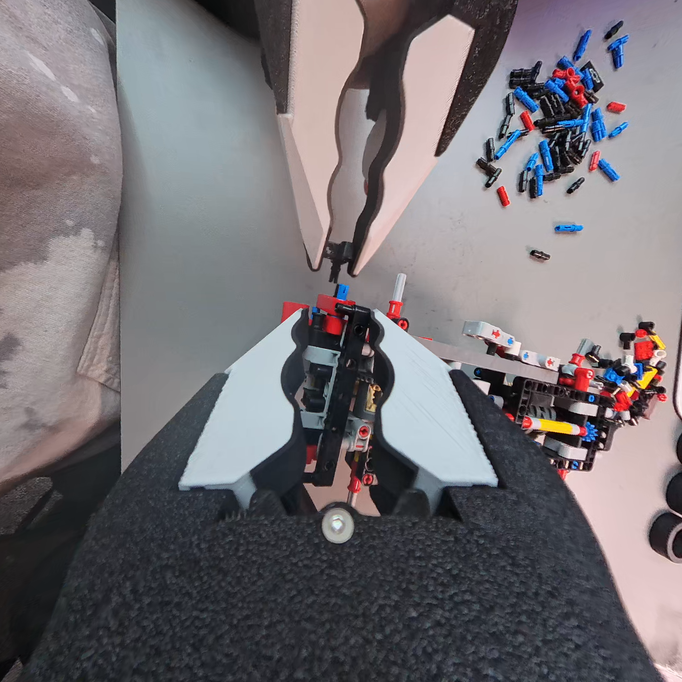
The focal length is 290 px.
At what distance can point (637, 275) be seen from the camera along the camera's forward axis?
0.27 m

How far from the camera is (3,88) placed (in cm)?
11.5

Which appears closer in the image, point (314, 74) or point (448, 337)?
point (314, 74)

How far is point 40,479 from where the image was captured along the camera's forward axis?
0.26m

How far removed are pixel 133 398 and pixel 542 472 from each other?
216 millimetres

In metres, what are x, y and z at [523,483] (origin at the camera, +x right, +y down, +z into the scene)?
(0.040, 0.031, 0.062)

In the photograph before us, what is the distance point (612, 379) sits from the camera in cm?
26.1

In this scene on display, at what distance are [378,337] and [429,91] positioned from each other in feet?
0.33

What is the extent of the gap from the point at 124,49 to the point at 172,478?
0.827 feet

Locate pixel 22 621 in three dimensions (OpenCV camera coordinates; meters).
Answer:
(-0.182, 0.161, 0.164)

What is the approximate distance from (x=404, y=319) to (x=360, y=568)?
11.8 cm

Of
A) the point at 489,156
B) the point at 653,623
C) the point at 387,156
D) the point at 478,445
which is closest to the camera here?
the point at 478,445

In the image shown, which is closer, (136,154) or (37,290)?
(37,290)

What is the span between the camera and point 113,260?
17.8 cm

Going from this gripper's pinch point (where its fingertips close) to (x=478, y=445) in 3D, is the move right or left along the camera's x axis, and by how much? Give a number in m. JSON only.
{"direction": "right", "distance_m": 0.034}

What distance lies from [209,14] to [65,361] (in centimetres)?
23.0

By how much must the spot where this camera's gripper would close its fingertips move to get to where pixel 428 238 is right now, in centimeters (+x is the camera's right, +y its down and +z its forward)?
(6.8, -6.5, 7.0)

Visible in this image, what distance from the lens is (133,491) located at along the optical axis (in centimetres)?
6.0

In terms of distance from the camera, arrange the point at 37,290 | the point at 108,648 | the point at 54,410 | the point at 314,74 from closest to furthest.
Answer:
the point at 108,648 < the point at 314,74 < the point at 37,290 < the point at 54,410

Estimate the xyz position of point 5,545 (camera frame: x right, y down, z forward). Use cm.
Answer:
(-27.0, 16.5, 23.0)

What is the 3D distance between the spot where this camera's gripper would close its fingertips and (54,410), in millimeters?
178

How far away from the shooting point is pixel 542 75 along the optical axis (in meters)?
0.23

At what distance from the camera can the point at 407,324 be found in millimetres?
153

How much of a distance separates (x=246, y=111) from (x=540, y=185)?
0.23 m

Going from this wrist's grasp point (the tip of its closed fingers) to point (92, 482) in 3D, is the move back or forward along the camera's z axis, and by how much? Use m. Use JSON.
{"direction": "forward", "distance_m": 0.089}

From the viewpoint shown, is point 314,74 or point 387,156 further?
point 387,156

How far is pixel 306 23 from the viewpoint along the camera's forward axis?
0.10 meters
